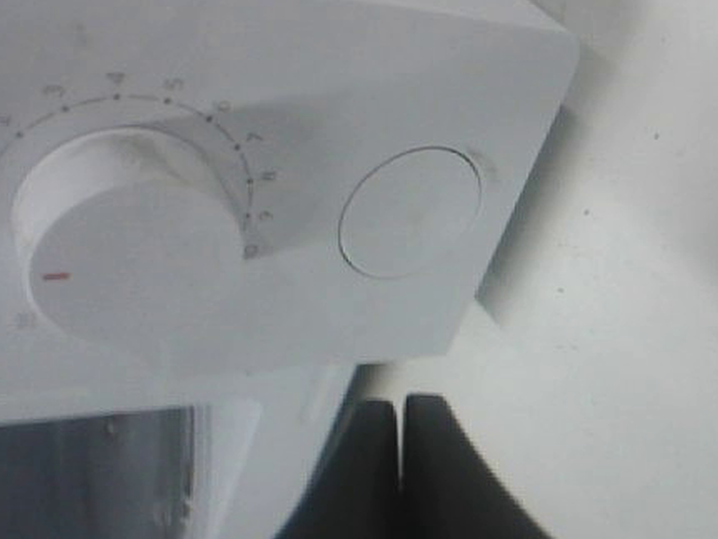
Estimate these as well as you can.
From the surface at (715, 72) to the surface at (667, 336) it is 2.2 in.
From the surface at (49, 89) to the surface at (30, 93) it is 0.1 in.
From the surface at (452, 100) to the surface at (234, 30) it is 1.9 in.
The surface at (715, 72) has a depth from the camera of 6.6 in.
